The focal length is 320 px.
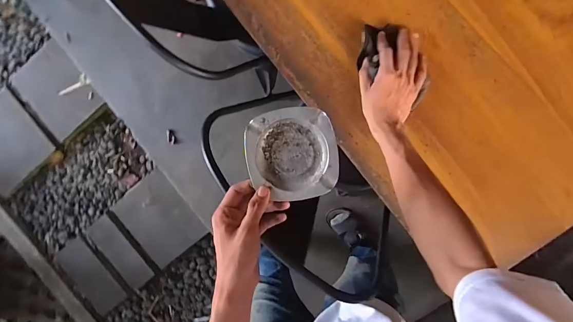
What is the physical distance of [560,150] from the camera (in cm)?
55.6

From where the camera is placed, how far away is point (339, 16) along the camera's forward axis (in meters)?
0.565

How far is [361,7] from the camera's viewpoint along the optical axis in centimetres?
56.2

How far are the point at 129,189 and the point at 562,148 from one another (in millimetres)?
1658

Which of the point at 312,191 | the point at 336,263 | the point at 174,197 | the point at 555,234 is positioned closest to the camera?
the point at 312,191

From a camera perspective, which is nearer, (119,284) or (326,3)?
(326,3)

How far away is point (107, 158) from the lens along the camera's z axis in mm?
1635

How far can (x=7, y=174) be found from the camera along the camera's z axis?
166.5cm

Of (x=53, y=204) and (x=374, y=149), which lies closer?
(x=374, y=149)

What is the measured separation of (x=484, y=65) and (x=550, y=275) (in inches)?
47.41

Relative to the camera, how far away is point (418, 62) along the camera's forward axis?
1.766ft

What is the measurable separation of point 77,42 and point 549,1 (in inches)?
61.49

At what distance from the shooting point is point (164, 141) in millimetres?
1375

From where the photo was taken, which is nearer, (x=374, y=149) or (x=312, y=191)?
(x=312, y=191)

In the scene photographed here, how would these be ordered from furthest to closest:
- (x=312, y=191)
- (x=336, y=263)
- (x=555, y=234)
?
(x=336, y=263)
(x=555, y=234)
(x=312, y=191)

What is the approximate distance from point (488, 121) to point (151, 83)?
47.94 inches

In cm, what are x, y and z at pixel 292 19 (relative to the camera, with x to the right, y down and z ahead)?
(1.1, -25.3, 57.3)

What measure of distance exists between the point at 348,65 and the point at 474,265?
1.211 feet

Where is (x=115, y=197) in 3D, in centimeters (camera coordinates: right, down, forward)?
(-86.2, 18.3, 162.2)

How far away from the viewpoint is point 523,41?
0.537 meters

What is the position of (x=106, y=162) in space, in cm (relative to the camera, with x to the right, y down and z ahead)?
(-91.5, 0.9, 162.7)

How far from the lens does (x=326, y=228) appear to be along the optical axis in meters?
1.310

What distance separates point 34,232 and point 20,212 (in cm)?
12.3
